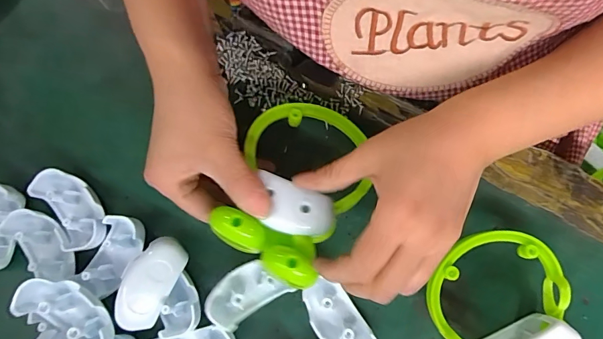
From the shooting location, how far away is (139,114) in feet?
1.169

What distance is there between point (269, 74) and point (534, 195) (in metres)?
0.245

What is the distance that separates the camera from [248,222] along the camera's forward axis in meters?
0.257

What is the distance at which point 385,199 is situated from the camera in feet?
0.716

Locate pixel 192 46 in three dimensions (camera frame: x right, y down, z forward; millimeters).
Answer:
(-68, -79, 266)

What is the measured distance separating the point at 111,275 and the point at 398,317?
225 millimetres

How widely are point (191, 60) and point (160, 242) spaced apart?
134mm

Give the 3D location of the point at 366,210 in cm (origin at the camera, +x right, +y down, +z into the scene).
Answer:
(5.4, 3.4, 31.6)

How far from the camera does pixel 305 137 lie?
0.333 metres

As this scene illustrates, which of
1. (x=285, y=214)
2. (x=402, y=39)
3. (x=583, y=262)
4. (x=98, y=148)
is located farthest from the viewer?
(x=98, y=148)

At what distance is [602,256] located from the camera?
287mm

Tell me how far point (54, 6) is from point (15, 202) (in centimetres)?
17.8

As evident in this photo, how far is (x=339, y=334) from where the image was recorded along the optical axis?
29.7 cm

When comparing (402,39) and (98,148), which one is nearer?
(402,39)

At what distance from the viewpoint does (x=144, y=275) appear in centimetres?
29.2

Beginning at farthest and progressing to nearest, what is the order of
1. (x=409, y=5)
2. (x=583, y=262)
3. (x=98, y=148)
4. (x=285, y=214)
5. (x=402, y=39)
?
(x=98, y=148), (x=583, y=262), (x=285, y=214), (x=402, y=39), (x=409, y=5)

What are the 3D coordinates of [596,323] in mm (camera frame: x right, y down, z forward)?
(227, 118, 275)

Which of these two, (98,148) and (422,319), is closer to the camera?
(422,319)

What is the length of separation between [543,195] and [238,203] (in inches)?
9.54

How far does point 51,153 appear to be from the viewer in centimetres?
34.7

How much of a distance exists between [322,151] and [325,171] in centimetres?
8.6

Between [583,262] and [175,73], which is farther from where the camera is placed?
[583,262]

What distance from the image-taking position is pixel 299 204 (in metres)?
0.261
